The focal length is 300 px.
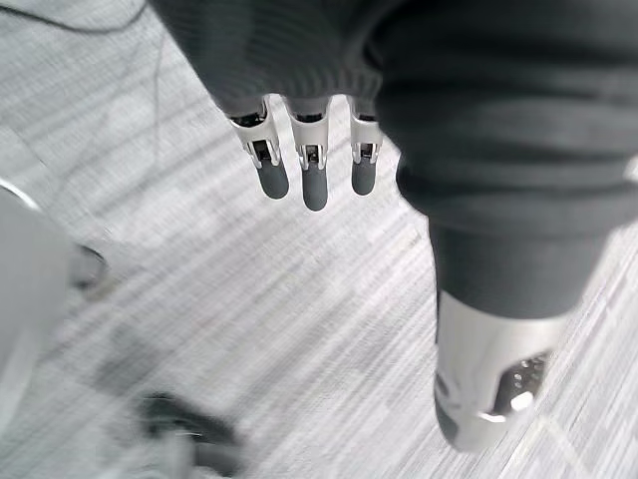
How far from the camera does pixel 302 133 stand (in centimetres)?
15.1

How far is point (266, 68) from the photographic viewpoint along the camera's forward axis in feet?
0.203

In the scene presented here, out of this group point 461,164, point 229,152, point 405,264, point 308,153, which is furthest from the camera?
point 405,264

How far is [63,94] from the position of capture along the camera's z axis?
0.450m

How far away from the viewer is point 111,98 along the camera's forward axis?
477 mm

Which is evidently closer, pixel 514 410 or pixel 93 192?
pixel 514 410

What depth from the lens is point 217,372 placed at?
1.713ft

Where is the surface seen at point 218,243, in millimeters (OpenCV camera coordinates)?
(-193, -10, 534)

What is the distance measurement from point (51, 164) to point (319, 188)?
0.486 meters

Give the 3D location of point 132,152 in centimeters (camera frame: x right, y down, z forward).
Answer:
(-31.7, -15.8, 48.7)

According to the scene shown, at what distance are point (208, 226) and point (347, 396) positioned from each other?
437 mm

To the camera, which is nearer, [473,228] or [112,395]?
[473,228]

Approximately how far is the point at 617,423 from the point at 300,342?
1415mm

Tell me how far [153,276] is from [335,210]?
355 mm

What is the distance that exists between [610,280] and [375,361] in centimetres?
110.5

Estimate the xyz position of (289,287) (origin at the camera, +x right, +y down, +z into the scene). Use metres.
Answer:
(-0.073, 0.075, 0.580)

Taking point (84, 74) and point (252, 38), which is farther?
point (84, 74)

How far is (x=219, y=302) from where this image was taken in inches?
20.85

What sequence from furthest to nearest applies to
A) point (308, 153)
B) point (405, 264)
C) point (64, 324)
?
point (405, 264)
point (64, 324)
point (308, 153)

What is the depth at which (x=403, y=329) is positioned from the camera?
2.257ft

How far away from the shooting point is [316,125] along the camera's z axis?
150 millimetres

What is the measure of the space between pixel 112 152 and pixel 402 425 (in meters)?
0.778

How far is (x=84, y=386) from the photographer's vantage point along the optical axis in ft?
1.476
